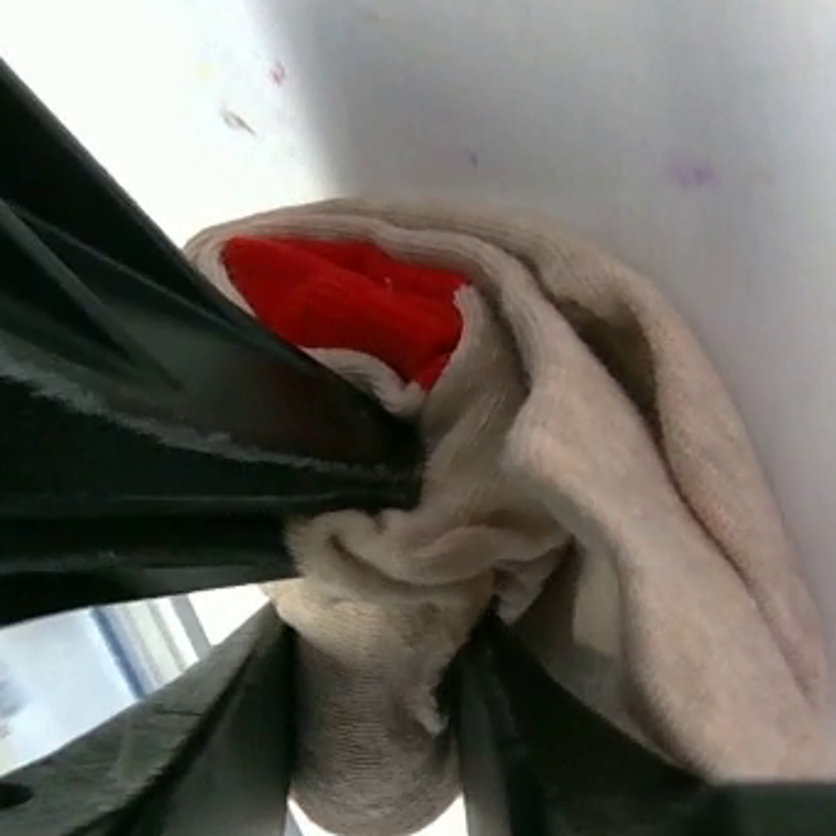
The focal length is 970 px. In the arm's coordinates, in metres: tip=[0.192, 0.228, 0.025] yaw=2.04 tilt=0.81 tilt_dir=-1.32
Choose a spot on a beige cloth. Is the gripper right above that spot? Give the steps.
Beige cloth: pixel (596, 501)
Where the gripper would land: (457, 557)
Offset right in the picture ~ 0.040 m
Offset up in the picture ~ 0.052 m
Picture right, in the arm's axes = (cos(yaw), sin(yaw)) = (cos(2.04), sin(2.04)) = (-0.452, 0.892)
Picture up, in the arm's axes = (-sin(yaw), cos(yaw)) = (-0.892, -0.452)
Move = offset right * picture right + offset up * picture up = 0.040 * (-0.452, 0.892) + 0.052 * (-0.892, -0.452) = (-0.064, 0.012) m
Goal = tip + move = (0.192, 0.228) + (-0.064, 0.012) = (0.128, 0.240) m
Distance to move = sqrt((-0.064)**2 + 0.012**2) = 0.065 m
Lined up (within 0.02 m)? 0.065 >= 0.02, so no
